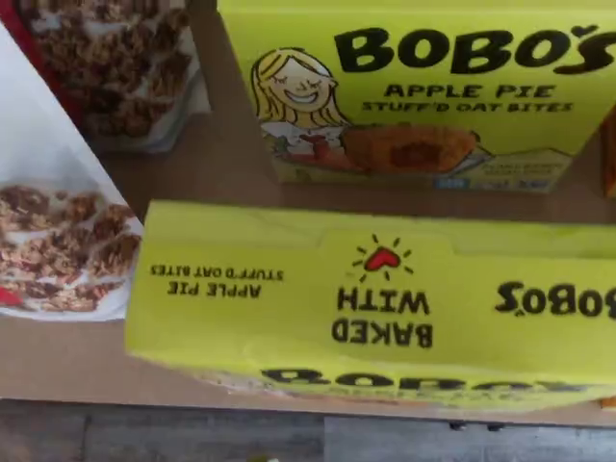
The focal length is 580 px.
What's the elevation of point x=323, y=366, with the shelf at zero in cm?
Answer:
around 14.9 centimeters
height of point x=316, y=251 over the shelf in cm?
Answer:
around 15.3 centimeters
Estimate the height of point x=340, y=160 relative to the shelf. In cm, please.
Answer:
around 4.0 centimeters
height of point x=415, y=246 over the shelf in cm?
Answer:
around 15.3 centimeters
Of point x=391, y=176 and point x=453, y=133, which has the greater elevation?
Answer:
point x=453, y=133
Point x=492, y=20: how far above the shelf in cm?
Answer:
around 14.6 centimeters
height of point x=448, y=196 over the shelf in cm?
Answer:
around 0.0 centimeters
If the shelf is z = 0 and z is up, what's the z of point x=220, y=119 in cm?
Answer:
around 0.0 centimeters
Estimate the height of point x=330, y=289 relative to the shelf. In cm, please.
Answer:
around 15.3 centimeters
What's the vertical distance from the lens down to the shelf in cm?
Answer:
around 32.1 centimeters
